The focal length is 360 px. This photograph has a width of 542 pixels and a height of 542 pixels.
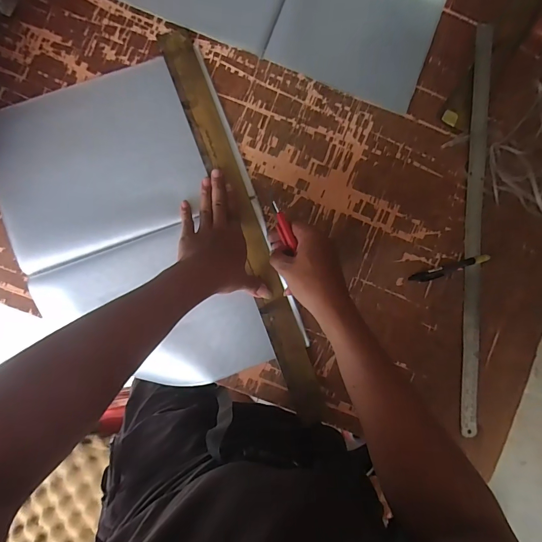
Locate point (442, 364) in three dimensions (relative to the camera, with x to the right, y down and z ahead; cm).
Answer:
(26.0, 14.2, 55.4)

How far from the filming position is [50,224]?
19.94 inches

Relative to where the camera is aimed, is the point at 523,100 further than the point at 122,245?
Yes

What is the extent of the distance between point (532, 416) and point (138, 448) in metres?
0.768

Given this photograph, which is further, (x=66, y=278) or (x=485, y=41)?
(x=485, y=41)

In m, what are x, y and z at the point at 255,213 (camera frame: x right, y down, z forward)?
(-0.023, -0.083, 0.530)

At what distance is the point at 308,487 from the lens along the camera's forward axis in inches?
13.76

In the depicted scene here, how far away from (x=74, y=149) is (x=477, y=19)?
2.085 ft

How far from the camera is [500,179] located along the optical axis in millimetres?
562

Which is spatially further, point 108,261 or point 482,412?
point 482,412

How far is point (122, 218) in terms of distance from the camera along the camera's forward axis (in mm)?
513

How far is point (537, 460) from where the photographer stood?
702 mm

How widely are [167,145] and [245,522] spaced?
462 mm

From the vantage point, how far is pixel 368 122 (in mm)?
555

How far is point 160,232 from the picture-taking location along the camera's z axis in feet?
1.695

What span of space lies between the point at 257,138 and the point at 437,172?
28.0 centimetres

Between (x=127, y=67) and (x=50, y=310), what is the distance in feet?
1.186

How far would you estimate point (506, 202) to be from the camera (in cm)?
56.3

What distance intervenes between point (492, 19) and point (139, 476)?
0.841 meters

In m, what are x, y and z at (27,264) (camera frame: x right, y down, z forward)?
(-0.333, -0.008, 0.498)

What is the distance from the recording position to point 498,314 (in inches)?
22.03
